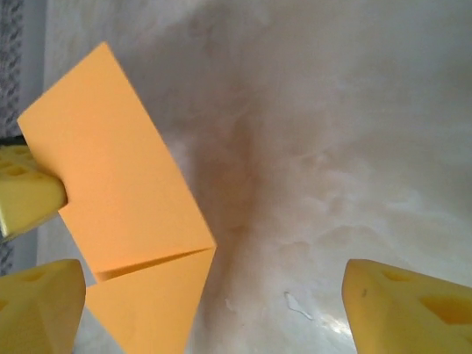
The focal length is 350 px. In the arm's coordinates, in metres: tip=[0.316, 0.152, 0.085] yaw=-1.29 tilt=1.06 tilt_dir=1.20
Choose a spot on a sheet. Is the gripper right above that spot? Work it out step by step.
Sheet: at (119, 169)
Spot straight below the gripper: (366, 247)
Gap right in the image ≈ -0.079 m
Gap up in the image ≈ 0.032 m
Image right, in the arm's axes = (cos(yaw), sin(yaw)) = (cos(-1.29), sin(-1.29)) = (0.277, -0.961)
Image up, in the arm's axes = (-sin(yaw), cos(yaw)) = (0.961, 0.277)
Move = gap right × image right + gap up × image up = -0.079 × (0.277, -0.961) + 0.032 × (0.961, 0.277) = (0.009, 0.085) m
Goal = tip + move = (0.316, 0.152) + (0.009, 0.085) = (0.325, 0.237) m
Distance to move = √(0.009² + 0.085²) = 0.085 m
Lined up (within 0.02 m)? 0.085 ≥ 0.02, so no
